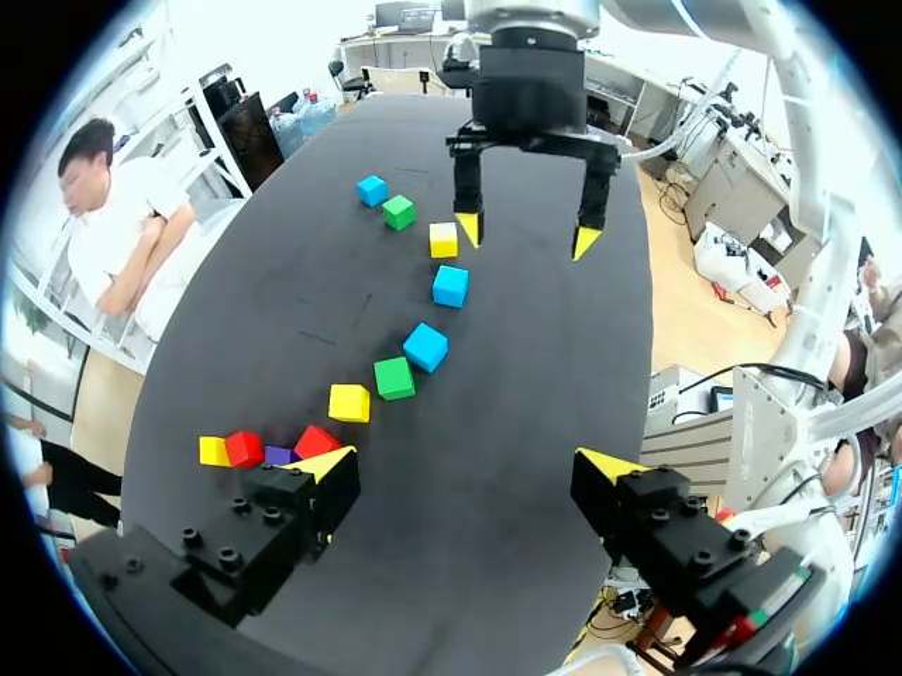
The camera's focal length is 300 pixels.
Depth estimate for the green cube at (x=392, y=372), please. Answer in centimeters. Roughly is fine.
approximately 26cm
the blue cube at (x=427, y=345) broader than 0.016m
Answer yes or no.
yes
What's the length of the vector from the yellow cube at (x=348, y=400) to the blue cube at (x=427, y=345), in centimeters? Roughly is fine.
approximately 9cm
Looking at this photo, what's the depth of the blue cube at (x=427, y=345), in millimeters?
approximately 267mm
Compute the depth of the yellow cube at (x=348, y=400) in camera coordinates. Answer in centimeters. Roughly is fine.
approximately 25cm
